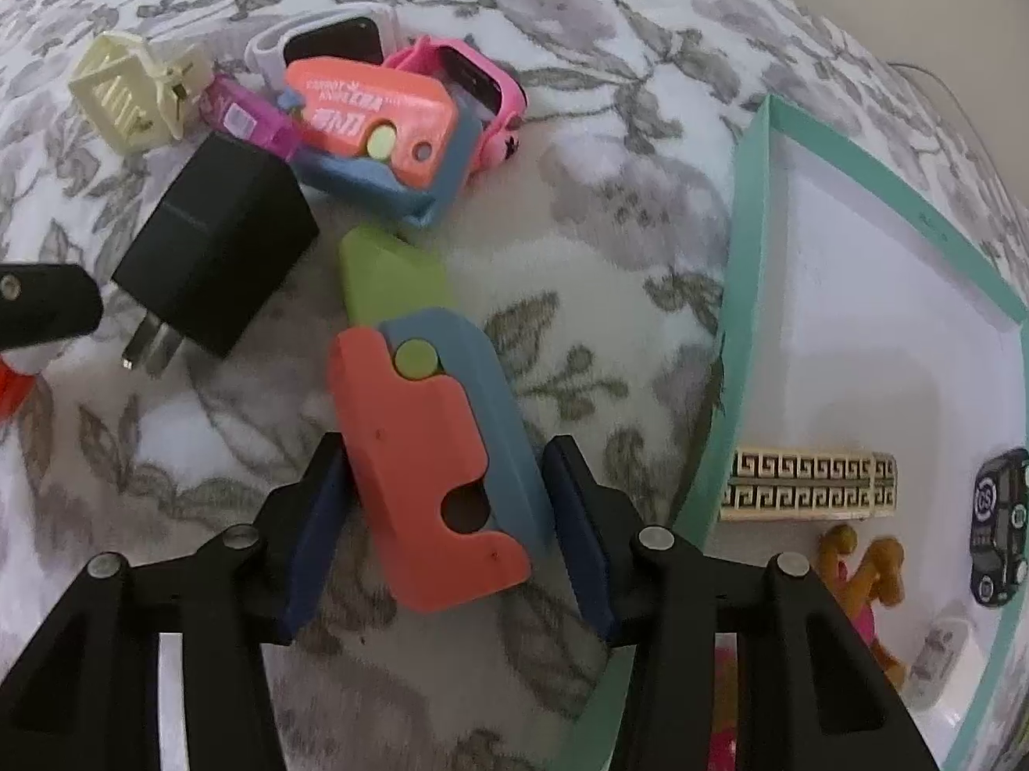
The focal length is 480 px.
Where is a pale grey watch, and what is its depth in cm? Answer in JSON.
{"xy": [325, 39], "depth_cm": 15.1}
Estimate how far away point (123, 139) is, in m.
0.159
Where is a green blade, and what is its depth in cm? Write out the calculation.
Location: (387, 278)
Opposite edges: (340, 282), (436, 256)
Size in pixels = √((436 - 340)² + (282 - 256)²) = 99 px
Physical size ≈ 2.7 cm
Depth = focal length × physical size / size in pixels = 480 × 2.7 / 99 = 13.1 cm
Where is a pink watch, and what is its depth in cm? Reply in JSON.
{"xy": [473, 91], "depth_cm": 16.7}
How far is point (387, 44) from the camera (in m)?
0.163
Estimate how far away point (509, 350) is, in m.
0.136
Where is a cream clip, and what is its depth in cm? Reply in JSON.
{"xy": [129, 103], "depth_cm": 14.4}
